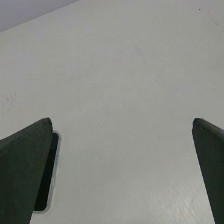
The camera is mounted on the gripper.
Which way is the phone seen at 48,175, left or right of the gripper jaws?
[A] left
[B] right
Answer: [A]
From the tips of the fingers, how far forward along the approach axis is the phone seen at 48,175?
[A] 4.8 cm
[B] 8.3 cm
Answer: [B]
